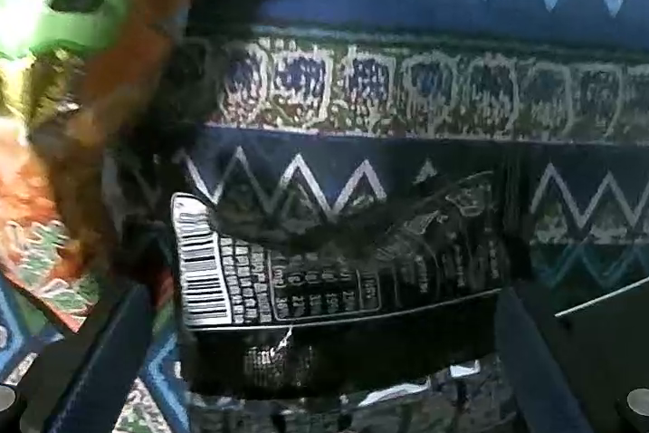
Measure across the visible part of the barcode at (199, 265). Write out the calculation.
Actual size ≈ 2.9 cm
Endpoints: (189, 194), (209, 327)
Size in pixels = √((209 - 189)² + (327 - 194)²) = 134 px
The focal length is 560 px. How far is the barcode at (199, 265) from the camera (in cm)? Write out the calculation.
Distance = focal length · actual size / size in pixels = 560 · 2.9 / 134 = 12.1 cm
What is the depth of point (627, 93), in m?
0.155
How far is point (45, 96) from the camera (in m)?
0.103
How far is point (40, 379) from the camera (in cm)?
7.5
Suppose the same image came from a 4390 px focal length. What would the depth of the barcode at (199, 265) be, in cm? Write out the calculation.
Distance = focal length · actual size / size in pixels = 4390 · 2.9 / 134 = 95.0 cm
